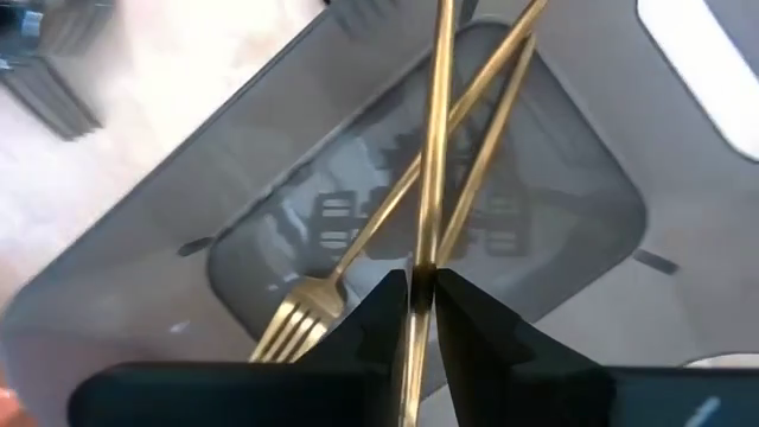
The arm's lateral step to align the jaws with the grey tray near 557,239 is 6.8 cm to the right.
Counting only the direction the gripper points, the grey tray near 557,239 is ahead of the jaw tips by 6.1 cm.
